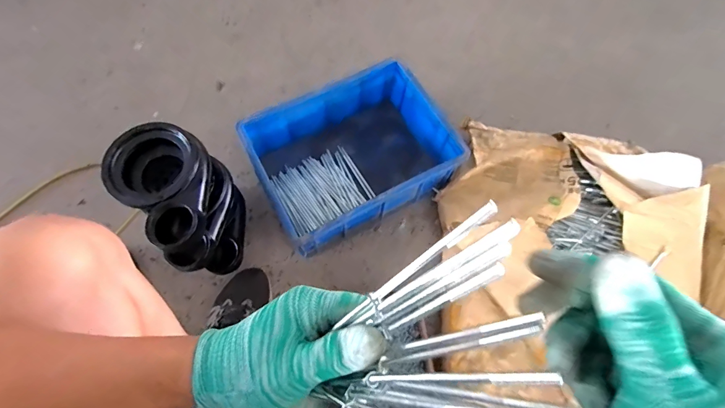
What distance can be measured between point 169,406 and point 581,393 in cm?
26.1

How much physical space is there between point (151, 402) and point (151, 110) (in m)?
0.895

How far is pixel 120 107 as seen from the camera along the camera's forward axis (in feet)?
3.113

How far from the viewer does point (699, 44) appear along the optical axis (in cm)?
106.5

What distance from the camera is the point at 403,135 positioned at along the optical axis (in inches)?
36.72

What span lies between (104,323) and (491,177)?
71.9 cm

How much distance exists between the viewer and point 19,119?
926mm

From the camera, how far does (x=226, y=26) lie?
1.030 m

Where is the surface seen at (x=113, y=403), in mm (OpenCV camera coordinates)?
(-162, 130, 244)

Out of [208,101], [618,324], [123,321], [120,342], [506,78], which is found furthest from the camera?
[506,78]

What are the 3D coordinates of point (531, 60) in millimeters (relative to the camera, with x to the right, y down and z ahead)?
(494, -419, 1095)

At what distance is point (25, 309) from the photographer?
0.292 metres

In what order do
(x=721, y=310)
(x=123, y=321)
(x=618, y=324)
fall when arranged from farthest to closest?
(x=721, y=310) > (x=123, y=321) > (x=618, y=324)

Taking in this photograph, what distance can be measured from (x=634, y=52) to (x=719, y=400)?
1271mm

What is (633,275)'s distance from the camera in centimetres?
16.7

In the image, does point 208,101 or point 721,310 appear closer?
point 721,310

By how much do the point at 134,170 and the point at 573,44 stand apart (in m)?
1.193

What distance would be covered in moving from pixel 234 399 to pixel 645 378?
0.732 ft

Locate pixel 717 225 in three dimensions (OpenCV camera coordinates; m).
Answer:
(0.670, 0.041, 0.706)

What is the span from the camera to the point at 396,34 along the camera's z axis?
1.075 metres

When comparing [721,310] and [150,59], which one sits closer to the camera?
[721,310]

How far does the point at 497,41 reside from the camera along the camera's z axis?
42.99 inches

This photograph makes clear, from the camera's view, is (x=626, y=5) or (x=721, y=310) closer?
(x=721, y=310)
